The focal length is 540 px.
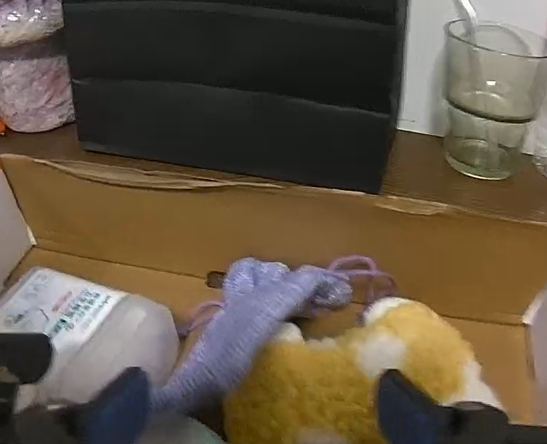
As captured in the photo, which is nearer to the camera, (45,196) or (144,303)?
(144,303)

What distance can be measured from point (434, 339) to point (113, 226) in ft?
0.64

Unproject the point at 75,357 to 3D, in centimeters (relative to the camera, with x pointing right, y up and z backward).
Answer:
(-8.4, -5.7, -21.4)

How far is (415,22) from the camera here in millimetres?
417

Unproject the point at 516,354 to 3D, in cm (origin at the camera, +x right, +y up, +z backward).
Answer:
(13.0, -7.0, -26.3)

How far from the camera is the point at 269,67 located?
1.180 feet

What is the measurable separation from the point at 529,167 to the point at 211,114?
26.6cm

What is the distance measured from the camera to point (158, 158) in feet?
1.41

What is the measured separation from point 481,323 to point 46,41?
16.28 inches

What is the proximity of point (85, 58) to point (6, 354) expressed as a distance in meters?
0.31

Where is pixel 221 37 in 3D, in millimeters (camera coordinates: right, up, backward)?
(-36, 128, -359)

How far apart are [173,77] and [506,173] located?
269 millimetres

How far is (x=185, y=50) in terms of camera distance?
37.2 centimetres

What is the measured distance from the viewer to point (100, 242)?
0.32m

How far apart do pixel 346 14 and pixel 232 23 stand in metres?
0.08

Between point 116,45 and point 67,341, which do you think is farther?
point 116,45

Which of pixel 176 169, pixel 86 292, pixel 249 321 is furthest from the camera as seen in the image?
pixel 176 169

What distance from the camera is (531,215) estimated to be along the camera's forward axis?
0.37 metres

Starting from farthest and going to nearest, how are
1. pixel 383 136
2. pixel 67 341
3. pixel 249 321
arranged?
pixel 383 136
pixel 67 341
pixel 249 321

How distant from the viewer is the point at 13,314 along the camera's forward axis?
0.771ft

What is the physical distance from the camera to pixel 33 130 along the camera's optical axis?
0.48 m

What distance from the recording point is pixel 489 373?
0.836ft

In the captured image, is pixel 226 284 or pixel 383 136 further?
pixel 383 136
